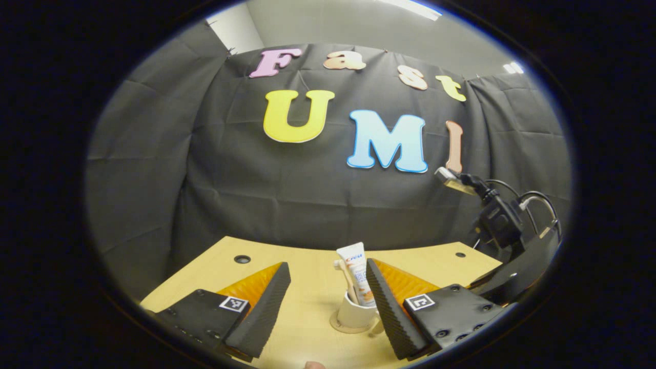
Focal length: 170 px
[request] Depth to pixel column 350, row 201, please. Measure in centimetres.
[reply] approximately 75.6 centimetres
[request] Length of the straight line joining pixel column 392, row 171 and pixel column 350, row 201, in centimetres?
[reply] approximately 26.9 centimetres
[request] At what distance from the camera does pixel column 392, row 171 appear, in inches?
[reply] approximately 29.9 inches
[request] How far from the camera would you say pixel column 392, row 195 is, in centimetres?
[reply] approximately 75.7 centimetres
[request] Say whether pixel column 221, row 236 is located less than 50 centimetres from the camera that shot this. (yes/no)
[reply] no
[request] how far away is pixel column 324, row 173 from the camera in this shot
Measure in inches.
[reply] approximately 29.7 inches
